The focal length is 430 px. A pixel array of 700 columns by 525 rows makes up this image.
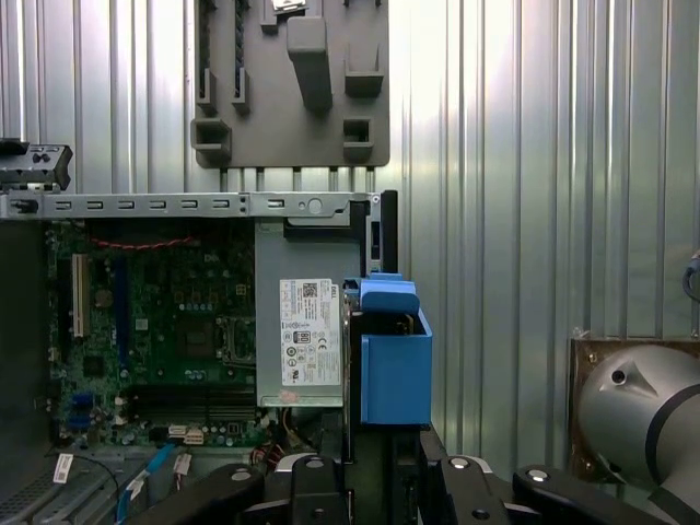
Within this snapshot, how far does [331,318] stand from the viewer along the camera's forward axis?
12.28 inches

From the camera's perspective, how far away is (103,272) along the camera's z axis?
17.61 inches

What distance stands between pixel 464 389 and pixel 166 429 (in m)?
0.321

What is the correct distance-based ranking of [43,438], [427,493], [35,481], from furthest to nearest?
[43,438]
[35,481]
[427,493]

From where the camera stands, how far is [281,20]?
45.5cm

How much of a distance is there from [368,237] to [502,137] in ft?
0.835

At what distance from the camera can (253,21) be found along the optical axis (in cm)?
45.5

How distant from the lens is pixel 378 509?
0.126 metres

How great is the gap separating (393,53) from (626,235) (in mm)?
322

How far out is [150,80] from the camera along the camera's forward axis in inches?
18.23

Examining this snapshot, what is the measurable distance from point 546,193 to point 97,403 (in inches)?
20.85

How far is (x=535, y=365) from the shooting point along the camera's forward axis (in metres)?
0.471

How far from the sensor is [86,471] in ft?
1.436

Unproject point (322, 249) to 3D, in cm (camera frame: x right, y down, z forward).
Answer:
(-2.0, -1.3, 31.0)

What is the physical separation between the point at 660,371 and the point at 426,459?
0.405 metres

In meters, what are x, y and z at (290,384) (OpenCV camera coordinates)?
(-0.043, 0.084, 0.313)

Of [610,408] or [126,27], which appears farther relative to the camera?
[126,27]

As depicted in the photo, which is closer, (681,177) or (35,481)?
(35,481)

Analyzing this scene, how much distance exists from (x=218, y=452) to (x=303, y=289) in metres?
0.264

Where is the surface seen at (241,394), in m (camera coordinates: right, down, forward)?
(-0.114, 0.131, 0.451)

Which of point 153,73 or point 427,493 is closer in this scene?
point 427,493

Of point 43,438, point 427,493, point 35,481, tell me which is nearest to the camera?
point 427,493

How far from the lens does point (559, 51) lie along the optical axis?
1.523ft
